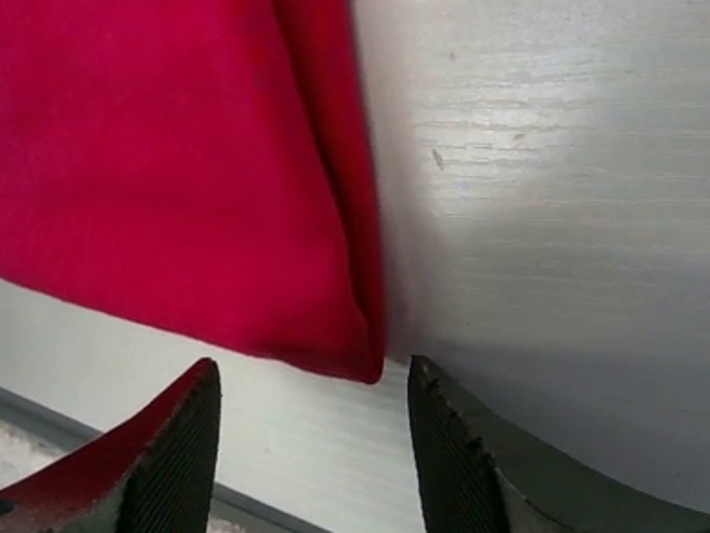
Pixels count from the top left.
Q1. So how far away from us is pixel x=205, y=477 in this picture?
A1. About 12.8cm from the camera.

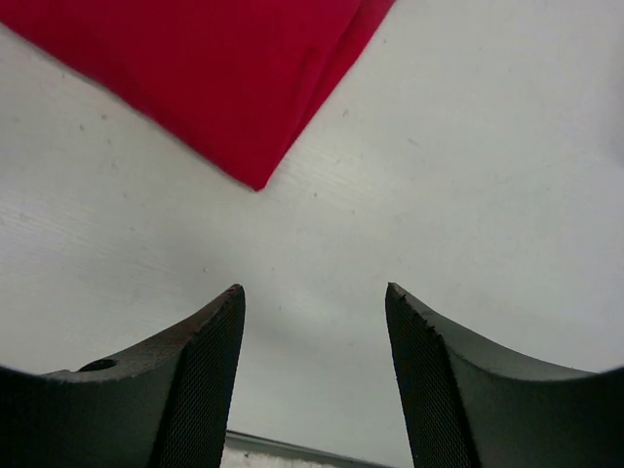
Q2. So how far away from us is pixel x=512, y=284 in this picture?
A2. About 36.5cm from the camera.

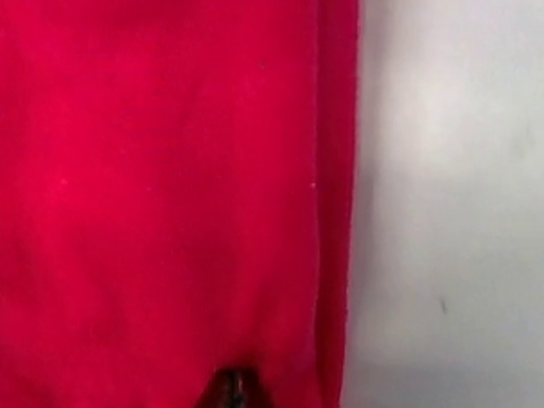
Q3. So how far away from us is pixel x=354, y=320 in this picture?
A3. About 13.2cm from the camera.

